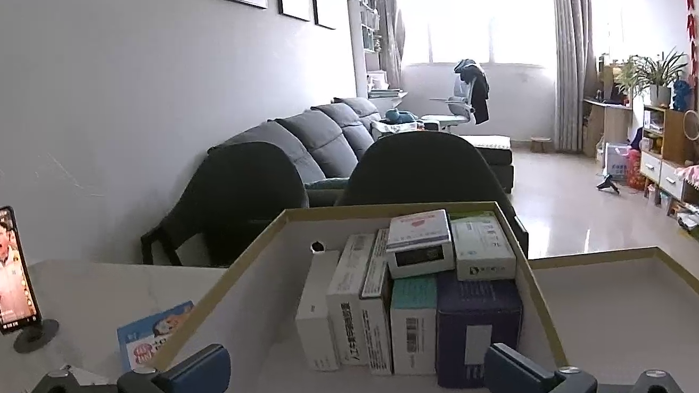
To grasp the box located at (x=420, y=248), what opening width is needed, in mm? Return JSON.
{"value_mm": 57}
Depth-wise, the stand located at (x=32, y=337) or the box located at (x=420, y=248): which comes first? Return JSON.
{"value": "box"}
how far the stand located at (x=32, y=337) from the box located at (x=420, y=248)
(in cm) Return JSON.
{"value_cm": 55.2}
